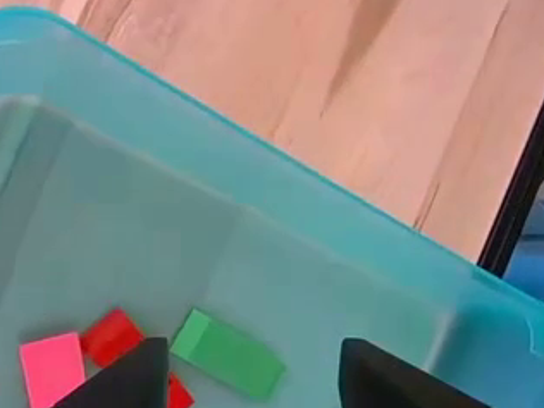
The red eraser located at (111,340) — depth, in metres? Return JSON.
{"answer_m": 0.213}

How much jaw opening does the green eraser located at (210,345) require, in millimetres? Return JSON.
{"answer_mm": 22}

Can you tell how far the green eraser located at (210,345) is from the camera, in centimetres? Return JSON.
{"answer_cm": 23.1}

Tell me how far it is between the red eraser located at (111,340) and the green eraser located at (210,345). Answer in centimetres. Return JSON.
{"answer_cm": 4.2}

